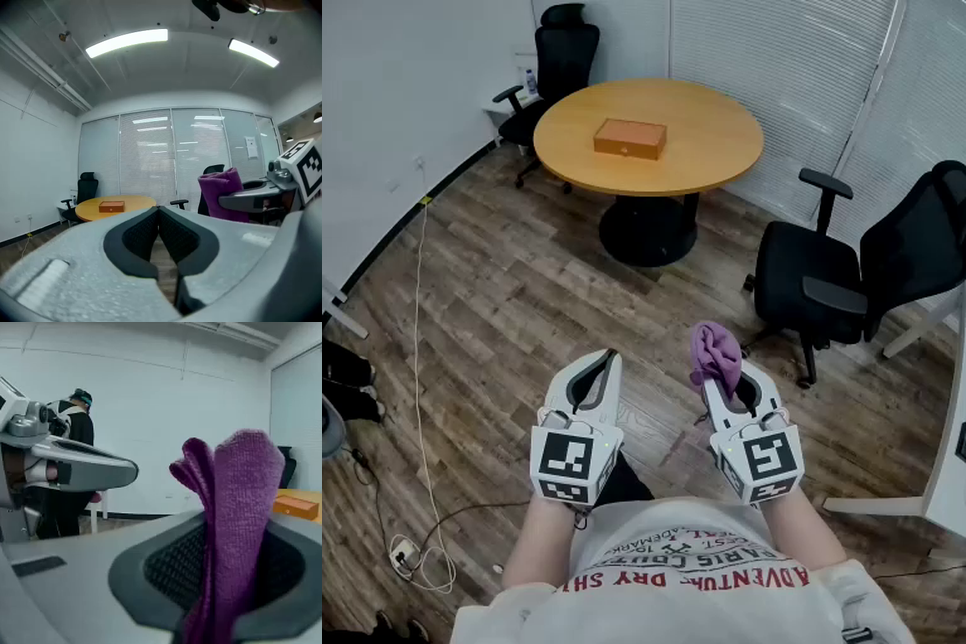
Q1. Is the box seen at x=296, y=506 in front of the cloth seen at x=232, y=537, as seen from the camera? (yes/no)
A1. No.

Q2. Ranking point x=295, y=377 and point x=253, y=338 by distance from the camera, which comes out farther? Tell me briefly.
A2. Point x=253, y=338 sits farther back.

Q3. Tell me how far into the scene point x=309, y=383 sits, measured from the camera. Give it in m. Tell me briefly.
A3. Maybe 1.30 m.

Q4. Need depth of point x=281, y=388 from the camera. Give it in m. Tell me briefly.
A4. Roughly 1.83 m.

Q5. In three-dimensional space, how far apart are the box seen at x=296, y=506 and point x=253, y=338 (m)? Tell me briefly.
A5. Approximately 2.55 m.

